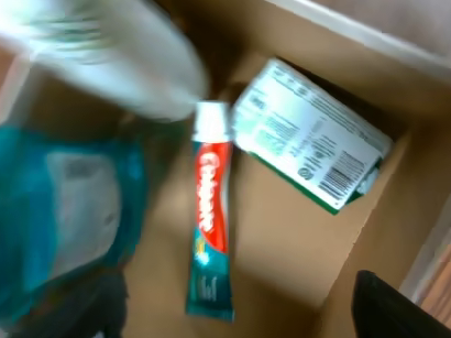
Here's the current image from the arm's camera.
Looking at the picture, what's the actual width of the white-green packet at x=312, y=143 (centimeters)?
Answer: 6
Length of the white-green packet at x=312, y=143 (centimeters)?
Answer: 9
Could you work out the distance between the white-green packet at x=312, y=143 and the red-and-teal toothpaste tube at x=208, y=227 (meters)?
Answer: 0.08
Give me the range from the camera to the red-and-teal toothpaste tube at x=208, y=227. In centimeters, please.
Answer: 22
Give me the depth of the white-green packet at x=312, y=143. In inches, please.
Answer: 8
